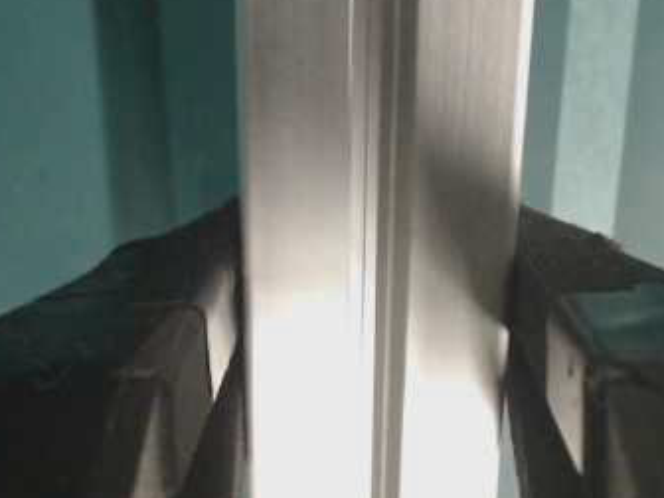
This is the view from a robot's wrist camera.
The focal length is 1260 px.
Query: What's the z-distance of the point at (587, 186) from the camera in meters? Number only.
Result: 0.229
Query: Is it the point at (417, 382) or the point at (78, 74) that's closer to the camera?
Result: point at (417, 382)
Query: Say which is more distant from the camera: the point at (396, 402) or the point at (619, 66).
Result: point at (619, 66)
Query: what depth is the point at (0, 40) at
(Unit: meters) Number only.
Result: 0.221
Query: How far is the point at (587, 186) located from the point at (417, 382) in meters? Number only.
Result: 0.101
